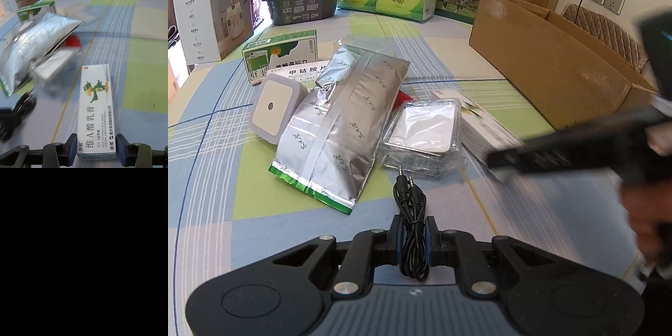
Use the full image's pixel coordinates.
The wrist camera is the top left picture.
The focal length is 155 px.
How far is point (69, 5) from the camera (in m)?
0.43
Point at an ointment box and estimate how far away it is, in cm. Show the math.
Location: (97, 110)
Edge pixels: (78, 112), (113, 112)
Size in the image = 113 − 78 = 35 px
Real size ≈ 3.5 cm
Distance = focal length × real size ÷ size in the image = 155 × 3.5 ÷ 35 = 15.5 cm
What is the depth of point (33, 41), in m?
0.24
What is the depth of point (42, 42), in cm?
24.0
